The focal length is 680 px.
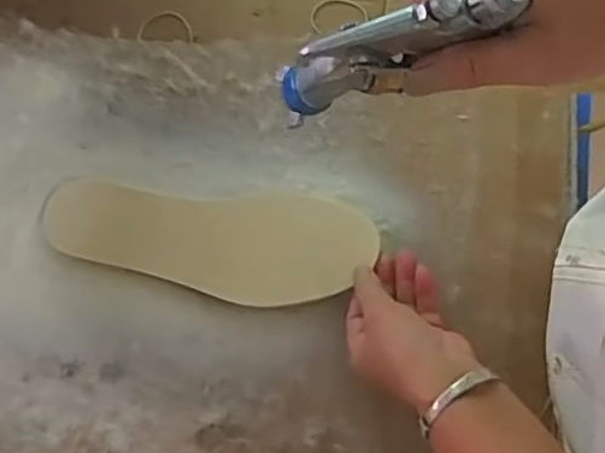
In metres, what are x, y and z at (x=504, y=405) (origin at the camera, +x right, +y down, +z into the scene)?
(0.122, 0.107, 0.411)

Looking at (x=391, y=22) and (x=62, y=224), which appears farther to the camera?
(x=62, y=224)

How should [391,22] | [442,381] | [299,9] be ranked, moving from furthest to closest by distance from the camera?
[299,9] → [442,381] → [391,22]

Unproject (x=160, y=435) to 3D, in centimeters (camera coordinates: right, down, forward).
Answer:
(-10.3, 15.3, 54.5)

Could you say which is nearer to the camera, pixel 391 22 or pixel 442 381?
pixel 391 22

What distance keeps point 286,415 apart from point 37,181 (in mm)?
280

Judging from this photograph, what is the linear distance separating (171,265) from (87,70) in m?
0.195

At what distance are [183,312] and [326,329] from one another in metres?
0.113

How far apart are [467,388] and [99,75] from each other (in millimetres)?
410

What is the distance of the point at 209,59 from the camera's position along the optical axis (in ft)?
1.964

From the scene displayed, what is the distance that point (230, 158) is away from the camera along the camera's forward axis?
58.2cm

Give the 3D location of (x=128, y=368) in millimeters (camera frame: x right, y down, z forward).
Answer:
(-131, 106, 559)

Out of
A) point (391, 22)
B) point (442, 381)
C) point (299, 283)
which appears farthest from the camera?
point (299, 283)

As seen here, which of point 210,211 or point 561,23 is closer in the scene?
point 561,23

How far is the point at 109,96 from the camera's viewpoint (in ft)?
1.994

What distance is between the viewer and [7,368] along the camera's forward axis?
1.862 feet

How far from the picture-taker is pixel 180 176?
581mm

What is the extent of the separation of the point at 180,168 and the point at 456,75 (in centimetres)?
33.9

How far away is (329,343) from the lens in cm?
54.2

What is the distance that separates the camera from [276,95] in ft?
1.929

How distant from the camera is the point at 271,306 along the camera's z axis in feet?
1.771

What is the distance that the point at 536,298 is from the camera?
53.5 cm

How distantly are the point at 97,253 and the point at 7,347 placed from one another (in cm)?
9.5
